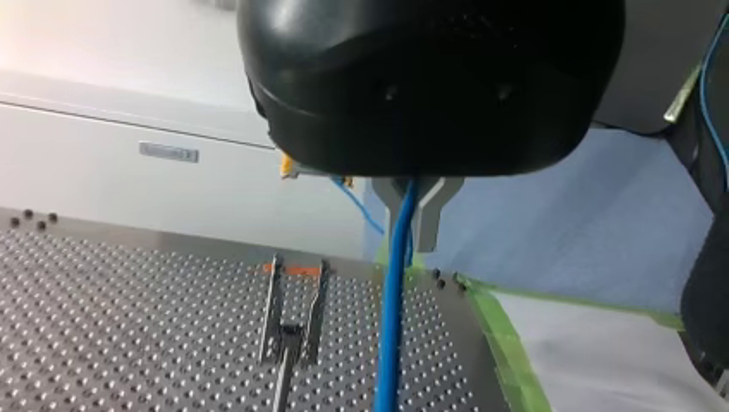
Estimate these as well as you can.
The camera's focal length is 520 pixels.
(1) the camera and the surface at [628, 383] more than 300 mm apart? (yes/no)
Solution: yes
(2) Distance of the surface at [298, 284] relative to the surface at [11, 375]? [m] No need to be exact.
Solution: Close to 0.30 m.
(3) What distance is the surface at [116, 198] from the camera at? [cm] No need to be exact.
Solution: Close to 110 cm.
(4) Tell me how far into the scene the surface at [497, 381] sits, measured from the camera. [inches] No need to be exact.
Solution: 20 in from the camera.
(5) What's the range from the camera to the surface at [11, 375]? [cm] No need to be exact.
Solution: The depth is 39 cm.
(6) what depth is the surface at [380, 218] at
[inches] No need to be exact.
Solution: Somewhere near 38 in.
